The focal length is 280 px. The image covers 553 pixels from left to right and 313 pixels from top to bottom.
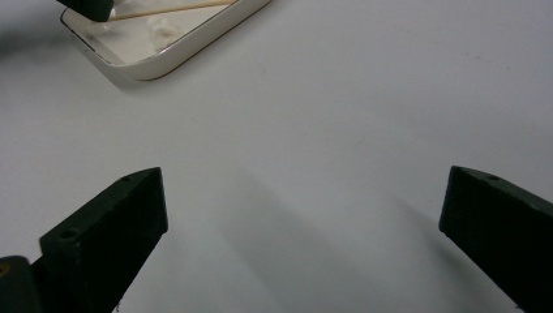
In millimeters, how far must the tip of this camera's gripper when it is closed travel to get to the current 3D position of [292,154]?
23

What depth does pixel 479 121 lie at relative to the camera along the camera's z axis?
12.5cm

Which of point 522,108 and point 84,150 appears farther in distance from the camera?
point 84,150

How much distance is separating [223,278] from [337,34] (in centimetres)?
15.7

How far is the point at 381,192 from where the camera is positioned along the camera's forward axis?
11.5 cm

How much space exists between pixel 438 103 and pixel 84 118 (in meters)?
0.208

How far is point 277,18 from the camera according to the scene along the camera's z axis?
0.205 meters

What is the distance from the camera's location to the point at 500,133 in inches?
4.73

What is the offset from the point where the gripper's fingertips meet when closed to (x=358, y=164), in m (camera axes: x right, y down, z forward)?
(0.027, -0.003, 0.013)

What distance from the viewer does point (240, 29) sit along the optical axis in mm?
207

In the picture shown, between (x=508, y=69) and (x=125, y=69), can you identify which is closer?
(x=508, y=69)

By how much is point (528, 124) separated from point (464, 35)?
6.7 cm

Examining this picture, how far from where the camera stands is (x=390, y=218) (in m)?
0.109

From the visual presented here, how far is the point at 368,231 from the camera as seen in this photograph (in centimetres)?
10.7

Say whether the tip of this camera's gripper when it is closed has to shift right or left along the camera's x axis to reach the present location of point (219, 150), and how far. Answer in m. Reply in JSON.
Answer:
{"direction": "left", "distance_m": 0.037}

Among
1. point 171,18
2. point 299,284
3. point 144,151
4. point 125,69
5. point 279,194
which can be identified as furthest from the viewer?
point 171,18

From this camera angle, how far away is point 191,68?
0.191 meters

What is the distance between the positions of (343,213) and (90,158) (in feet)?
0.463

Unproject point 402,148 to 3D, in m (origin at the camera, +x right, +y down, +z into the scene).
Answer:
(0.056, -0.004, 0.125)

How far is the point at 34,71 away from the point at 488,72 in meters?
0.319

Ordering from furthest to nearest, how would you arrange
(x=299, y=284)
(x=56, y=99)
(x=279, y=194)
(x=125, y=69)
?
(x=56, y=99), (x=125, y=69), (x=279, y=194), (x=299, y=284)

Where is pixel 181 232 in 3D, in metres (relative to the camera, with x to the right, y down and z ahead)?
(-0.041, 0.033, 0.122)

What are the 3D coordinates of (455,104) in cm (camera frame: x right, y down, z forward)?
(8.5, -2.4, 13.3)

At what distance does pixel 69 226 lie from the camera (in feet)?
0.186

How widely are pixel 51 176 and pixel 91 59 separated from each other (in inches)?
4.43

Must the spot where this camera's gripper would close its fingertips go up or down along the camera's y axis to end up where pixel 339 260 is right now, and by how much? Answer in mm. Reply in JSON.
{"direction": "down", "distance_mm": 31}

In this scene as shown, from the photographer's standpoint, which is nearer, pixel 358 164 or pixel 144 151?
pixel 358 164
